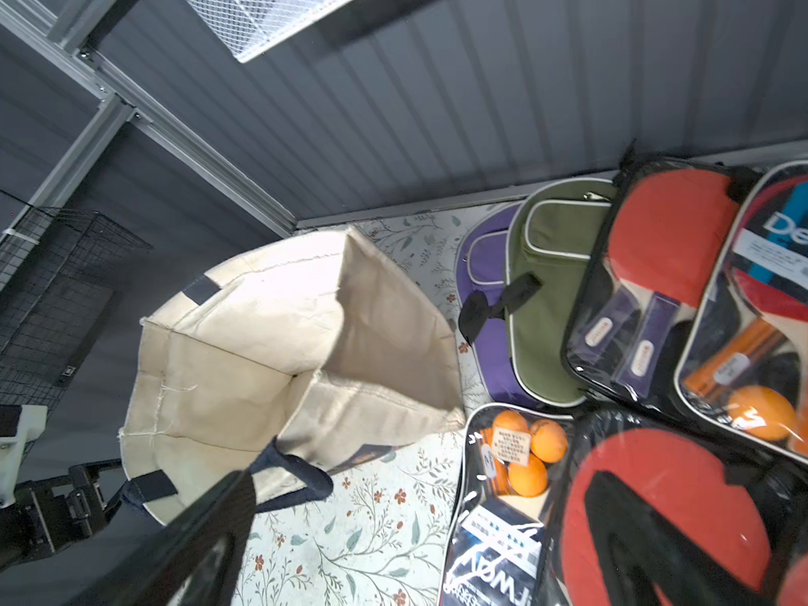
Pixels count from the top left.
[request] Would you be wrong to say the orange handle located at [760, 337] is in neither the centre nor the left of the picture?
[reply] No
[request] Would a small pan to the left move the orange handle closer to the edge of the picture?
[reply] Yes
